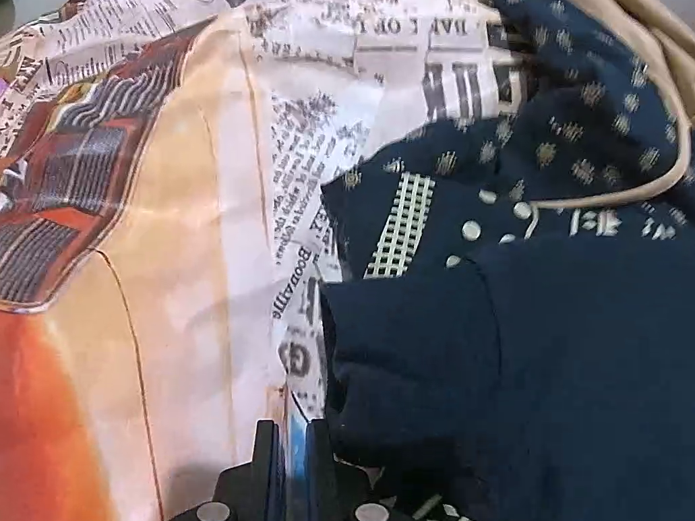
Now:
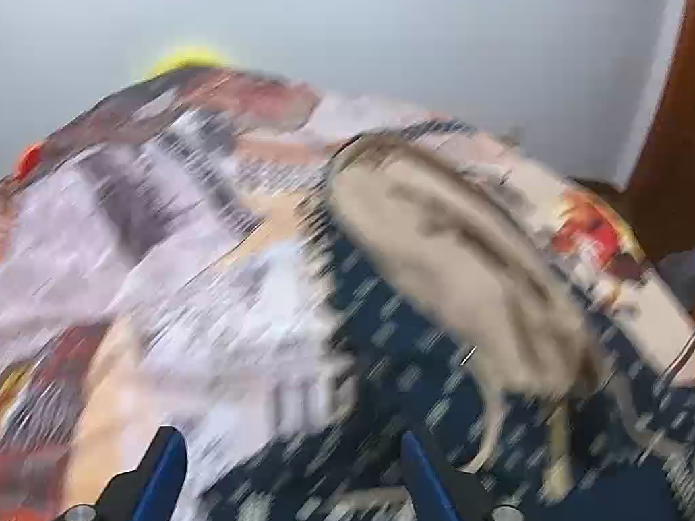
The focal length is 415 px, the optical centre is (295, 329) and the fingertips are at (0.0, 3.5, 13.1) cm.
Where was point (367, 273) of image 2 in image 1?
out of view
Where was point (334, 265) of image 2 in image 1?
out of view
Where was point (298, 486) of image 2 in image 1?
[468, 172]
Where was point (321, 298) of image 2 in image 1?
[473, 0]
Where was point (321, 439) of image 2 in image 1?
[493, 124]
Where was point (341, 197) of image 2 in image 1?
out of view
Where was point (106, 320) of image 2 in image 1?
[207, 20]
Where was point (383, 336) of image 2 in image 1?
[561, 18]
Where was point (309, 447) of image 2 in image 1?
[481, 131]
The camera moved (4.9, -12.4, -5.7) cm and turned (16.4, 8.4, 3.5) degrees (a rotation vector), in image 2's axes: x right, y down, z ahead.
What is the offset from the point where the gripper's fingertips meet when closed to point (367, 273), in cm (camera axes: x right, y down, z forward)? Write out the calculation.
In image 1: out of view, so can't triangulate
Depth by eye ≈ 28.1 cm
Right of the camera = (x - centre x) · depth / focal length = (367 - 295) · 28.1 / 415 = 4.9 cm
Down from the camera = (y - centre y) · depth / focal length = (273 - 329) · 28.1 / 415 = -3.8 cm
Offset = (right, down, depth) - fingertips = (4.9, -3.8, 28.1) - (0.0, 3.5, 13.1) = (4.9, -7.3, 15.0) cm
If I closed now, would that point be between the fingertips? no
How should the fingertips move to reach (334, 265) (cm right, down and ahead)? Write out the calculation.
In image 1: out of view, so can't triangulate
Depth by eye ≈ 29.5 cm
Right of the camera = (x - centre x) · depth / focal length = (334 - 295) · 29.5 / 415 = 2.8 cm
Down from the camera = (y - centre y) · depth / focal length = (265 - 329) · 29.5 / 415 = -4.5 cm
Offset = (right, down, depth) - fingertips = (2.8, -4.5, 29.5) - (0.0, 3.5, 13.1) = (2.8, -8.0, 16.4) cm
If I closed now, would that point be between the fingertips? no
